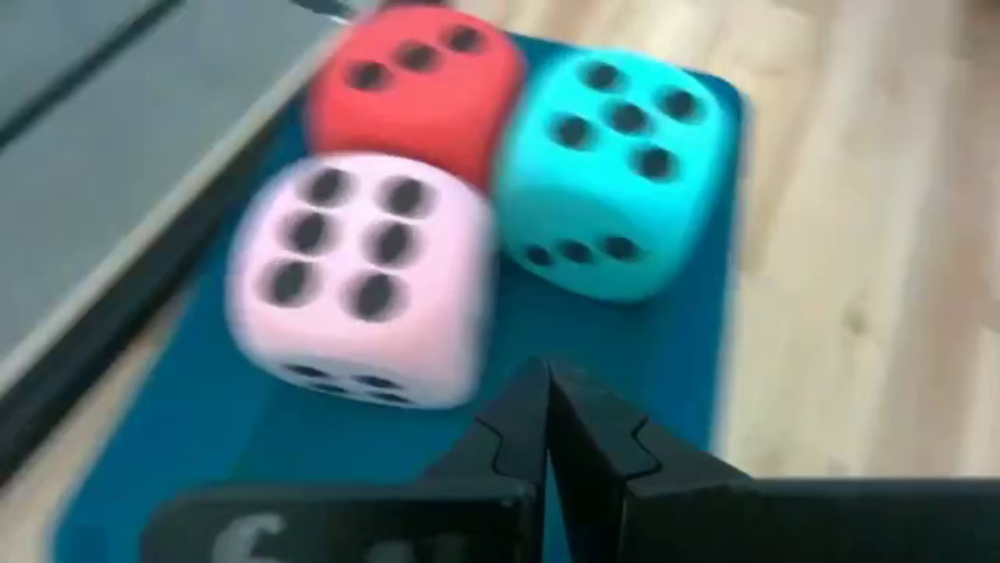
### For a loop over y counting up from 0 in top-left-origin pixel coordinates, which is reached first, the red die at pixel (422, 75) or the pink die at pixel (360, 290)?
the red die

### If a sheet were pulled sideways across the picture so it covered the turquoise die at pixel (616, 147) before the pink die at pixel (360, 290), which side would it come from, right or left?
right

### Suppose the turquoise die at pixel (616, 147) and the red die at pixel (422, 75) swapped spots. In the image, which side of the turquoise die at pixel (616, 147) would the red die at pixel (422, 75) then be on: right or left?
right

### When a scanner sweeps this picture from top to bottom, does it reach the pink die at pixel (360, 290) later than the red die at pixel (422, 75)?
yes

